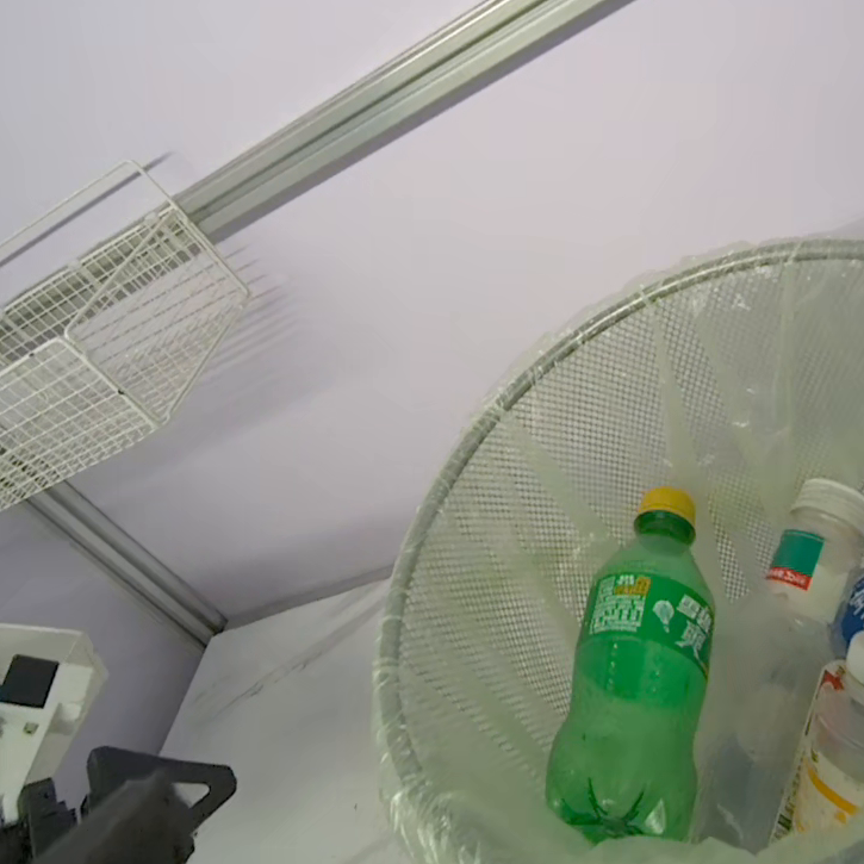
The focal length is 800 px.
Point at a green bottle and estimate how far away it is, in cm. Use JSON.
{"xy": [640, 657], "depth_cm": 35.3}
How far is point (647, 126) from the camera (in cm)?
55.7
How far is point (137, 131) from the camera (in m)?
0.596
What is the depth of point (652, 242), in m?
0.613
